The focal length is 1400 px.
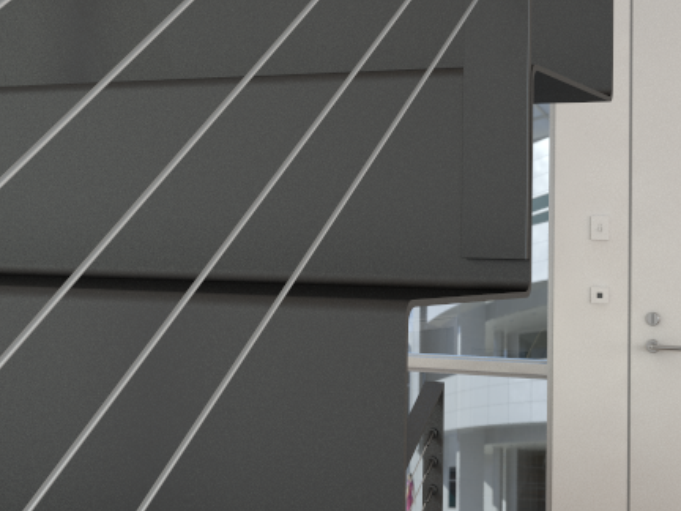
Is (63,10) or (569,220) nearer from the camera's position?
(63,10)

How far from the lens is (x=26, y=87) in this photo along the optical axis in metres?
1.21

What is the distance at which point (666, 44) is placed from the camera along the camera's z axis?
13.6 feet

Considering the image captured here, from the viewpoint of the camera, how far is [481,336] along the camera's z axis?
445 centimetres

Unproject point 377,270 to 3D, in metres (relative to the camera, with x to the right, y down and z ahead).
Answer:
(0.03, 0.01, 1.07)

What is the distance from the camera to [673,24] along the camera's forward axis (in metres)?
4.14

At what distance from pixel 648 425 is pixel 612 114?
925mm

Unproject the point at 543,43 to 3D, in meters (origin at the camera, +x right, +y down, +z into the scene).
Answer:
(0.18, -0.19, 1.27)

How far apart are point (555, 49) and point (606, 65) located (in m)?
0.05

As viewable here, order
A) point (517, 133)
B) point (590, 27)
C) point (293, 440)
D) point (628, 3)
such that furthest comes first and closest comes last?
point (628, 3)
point (590, 27)
point (517, 133)
point (293, 440)

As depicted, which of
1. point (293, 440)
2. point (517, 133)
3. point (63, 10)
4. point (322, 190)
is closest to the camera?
point (293, 440)

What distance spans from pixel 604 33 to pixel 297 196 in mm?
343

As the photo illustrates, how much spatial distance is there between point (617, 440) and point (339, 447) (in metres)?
3.53

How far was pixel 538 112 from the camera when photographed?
438 centimetres

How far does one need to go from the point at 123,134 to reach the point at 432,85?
277 millimetres

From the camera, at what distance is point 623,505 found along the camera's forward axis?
4.21 metres

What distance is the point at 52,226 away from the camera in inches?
46.9

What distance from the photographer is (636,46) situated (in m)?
4.18

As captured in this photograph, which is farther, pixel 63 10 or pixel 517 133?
pixel 63 10

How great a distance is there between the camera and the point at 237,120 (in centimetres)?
112

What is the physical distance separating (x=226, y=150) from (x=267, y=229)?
74mm

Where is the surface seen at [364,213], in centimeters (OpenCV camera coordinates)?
(2, -3, 107)

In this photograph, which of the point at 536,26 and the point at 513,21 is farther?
the point at 536,26
